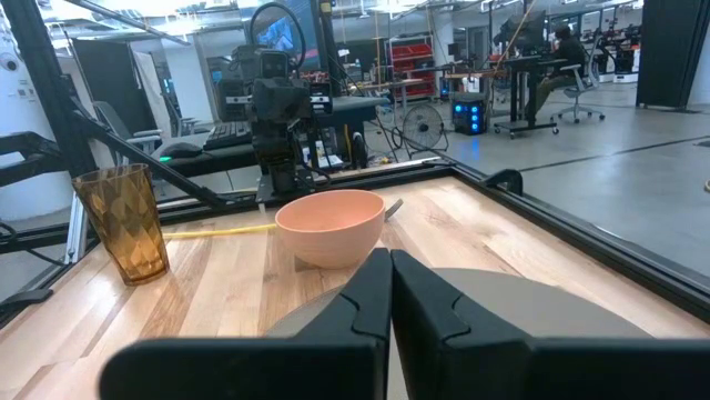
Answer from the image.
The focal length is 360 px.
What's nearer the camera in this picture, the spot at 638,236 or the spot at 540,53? The spot at 638,236.
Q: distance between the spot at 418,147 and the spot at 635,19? 3.54 meters.
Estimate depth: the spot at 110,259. 0.59 meters.
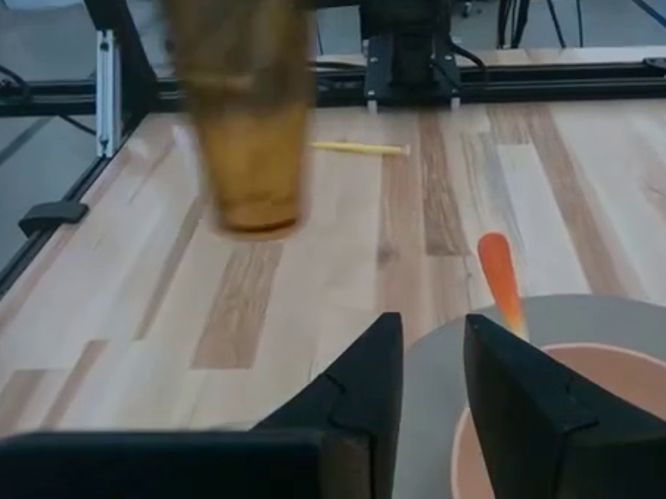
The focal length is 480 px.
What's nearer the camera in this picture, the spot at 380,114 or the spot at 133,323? The spot at 133,323.
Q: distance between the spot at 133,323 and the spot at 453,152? 0.37 meters.
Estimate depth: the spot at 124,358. 0.37 meters.
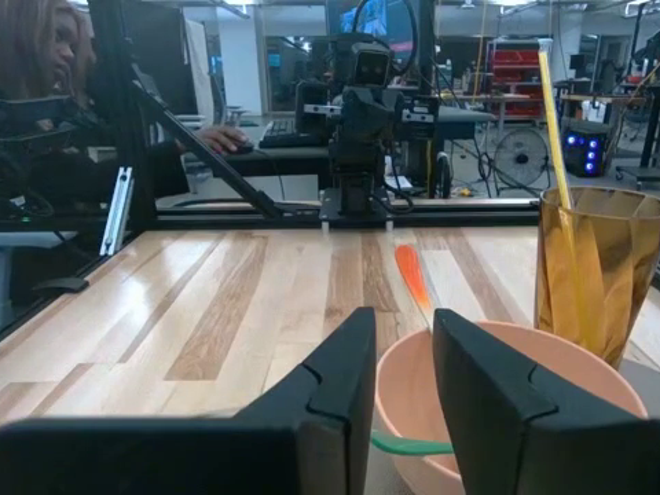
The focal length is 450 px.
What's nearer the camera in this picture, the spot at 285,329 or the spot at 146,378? The spot at 146,378.
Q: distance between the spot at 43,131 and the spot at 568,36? 5.08 meters.
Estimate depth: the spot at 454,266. 0.60 meters.
